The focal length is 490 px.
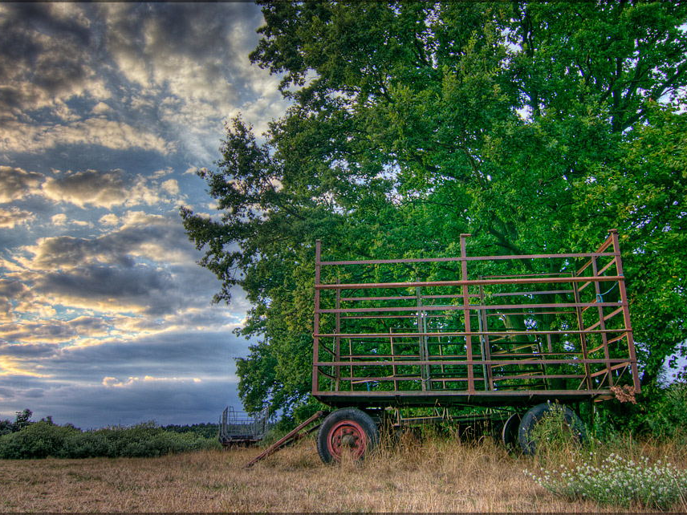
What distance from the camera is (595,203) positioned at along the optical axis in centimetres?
1332

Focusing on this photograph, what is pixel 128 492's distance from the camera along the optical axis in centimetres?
747

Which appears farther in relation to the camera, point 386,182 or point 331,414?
point 386,182

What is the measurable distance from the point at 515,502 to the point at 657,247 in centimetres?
919

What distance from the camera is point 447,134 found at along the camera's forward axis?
1437 cm

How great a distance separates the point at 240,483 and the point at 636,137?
569 inches

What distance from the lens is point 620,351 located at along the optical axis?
13884 mm

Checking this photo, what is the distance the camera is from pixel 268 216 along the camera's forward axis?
1941 cm

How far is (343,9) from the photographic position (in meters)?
17.2

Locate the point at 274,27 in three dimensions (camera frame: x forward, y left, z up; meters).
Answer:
(21.10, 3.01, 9.95)

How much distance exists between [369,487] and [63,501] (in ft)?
14.4

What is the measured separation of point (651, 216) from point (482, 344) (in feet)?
21.5

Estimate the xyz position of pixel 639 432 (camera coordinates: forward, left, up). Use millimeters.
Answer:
(14155, -8372, -4972)

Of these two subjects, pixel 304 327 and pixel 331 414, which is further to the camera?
pixel 304 327

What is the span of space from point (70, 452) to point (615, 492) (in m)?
14.9

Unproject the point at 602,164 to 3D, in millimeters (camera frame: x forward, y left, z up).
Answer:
(13772, -7144, 2584)

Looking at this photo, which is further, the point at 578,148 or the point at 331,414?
the point at 578,148

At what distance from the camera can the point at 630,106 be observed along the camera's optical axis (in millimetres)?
16480

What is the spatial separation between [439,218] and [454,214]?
54 centimetres

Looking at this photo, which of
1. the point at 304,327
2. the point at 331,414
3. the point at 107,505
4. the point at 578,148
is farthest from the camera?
the point at 304,327

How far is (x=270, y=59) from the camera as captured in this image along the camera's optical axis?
70.0 feet

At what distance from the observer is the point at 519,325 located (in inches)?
665

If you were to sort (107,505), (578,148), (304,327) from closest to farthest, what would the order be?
(107,505) → (578,148) → (304,327)
